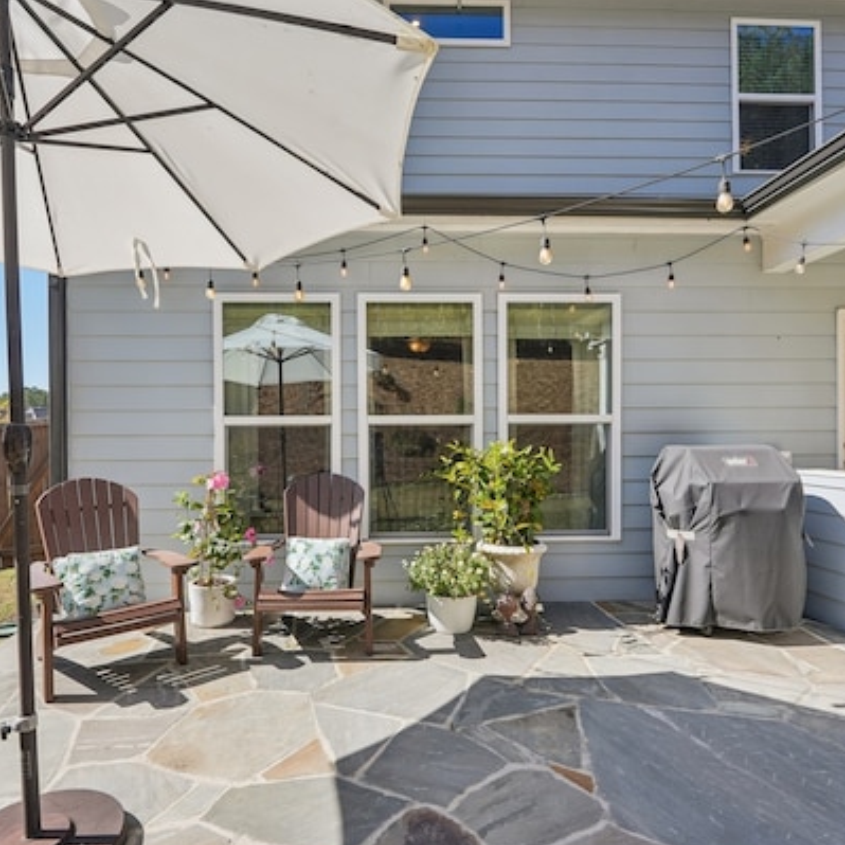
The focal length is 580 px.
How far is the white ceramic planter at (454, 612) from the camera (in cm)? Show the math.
Edges: (426, 610), (476, 610)
Real size ≈ 32.5 cm
Apparent size = 476 - 426 = 50 px
Depth = focal length * real size / apparent size = 580 * 32.5 / 50 = 377.0 cm
